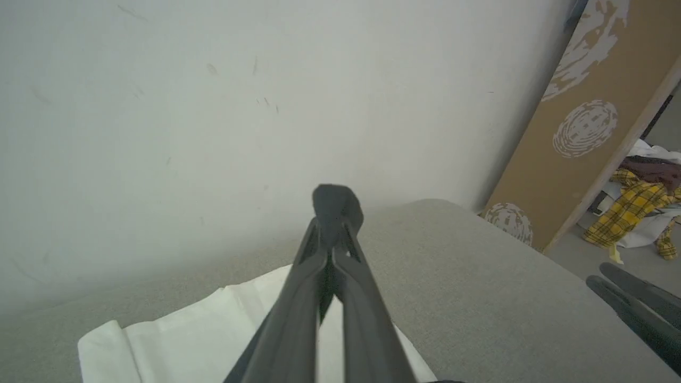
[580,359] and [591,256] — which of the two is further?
[591,256]

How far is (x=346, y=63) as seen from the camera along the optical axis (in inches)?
18.20

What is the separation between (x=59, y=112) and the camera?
0.973 feet

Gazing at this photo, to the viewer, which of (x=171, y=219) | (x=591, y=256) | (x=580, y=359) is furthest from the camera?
(x=591, y=256)

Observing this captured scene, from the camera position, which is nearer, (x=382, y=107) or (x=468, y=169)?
(x=382, y=107)

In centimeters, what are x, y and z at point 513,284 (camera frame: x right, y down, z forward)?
(26.8, 15.4, 39.2)

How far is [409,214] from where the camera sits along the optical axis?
539 millimetres

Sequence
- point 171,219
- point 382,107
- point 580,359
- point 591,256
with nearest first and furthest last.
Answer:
1. point 580,359
2. point 171,219
3. point 382,107
4. point 591,256

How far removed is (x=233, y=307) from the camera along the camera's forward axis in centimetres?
31.3

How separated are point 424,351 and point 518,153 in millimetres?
847

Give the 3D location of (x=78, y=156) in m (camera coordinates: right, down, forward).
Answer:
(-0.339, -0.037, 0.330)

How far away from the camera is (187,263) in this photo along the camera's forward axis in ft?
1.65

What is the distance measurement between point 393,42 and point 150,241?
1.848 feet

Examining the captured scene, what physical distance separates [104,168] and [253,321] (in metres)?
0.29

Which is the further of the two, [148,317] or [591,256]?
[591,256]

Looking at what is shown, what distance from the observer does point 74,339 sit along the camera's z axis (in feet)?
0.86

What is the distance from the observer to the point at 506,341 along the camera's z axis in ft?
1.01

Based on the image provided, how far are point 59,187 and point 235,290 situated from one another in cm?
27.6

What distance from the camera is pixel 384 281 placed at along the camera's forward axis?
1.198ft

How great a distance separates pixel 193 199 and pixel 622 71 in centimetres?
102.9

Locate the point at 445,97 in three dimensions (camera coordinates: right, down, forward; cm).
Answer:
(26.4, -21.7, 64.6)

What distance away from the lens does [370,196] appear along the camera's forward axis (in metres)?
0.69

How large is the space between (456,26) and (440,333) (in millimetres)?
583
